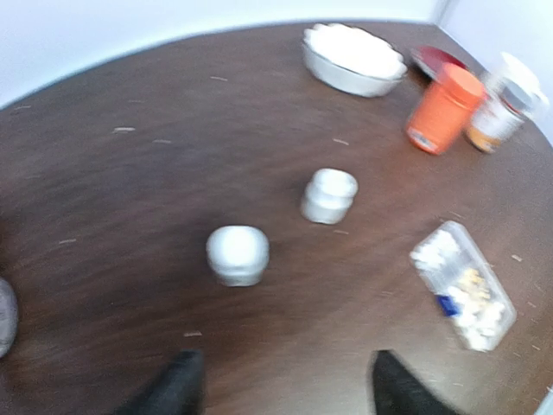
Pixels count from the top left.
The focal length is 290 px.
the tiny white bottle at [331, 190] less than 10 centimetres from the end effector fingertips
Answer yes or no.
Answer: No
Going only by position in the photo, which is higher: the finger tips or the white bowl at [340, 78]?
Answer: The white bowl at [340, 78] is higher in the photo.
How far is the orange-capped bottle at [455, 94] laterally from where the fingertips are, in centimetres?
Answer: 18 centimetres to the right.
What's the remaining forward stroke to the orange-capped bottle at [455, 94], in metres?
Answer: Close to 0.23 metres.
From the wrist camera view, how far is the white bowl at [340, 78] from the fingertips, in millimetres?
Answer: approx 349 millimetres
